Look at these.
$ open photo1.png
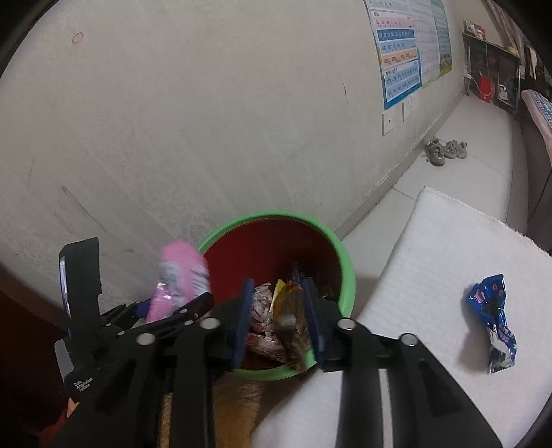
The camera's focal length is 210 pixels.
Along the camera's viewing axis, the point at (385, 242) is 28 inches out.
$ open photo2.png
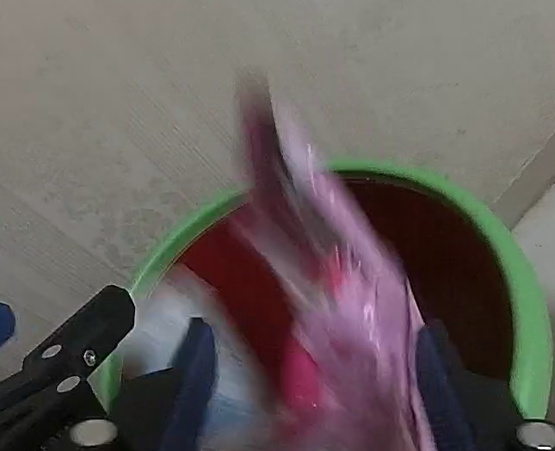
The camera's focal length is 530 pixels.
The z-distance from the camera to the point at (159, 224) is 17 inches.
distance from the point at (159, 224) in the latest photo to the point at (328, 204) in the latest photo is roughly 12 inches
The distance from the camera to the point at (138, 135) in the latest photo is 15 inches.
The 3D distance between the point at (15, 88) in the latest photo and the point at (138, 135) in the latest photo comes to 4 inches.
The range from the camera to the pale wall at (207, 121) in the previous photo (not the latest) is 12 inches.
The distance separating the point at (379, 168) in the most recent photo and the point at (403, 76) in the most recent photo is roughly 9 inches.
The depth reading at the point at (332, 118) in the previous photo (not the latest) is 18 inches.
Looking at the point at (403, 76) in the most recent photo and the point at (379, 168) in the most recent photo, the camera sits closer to the point at (379, 168) in the most recent photo.
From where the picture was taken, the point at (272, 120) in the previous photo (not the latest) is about 15 inches away.
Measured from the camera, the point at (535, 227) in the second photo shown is 28 inches away.
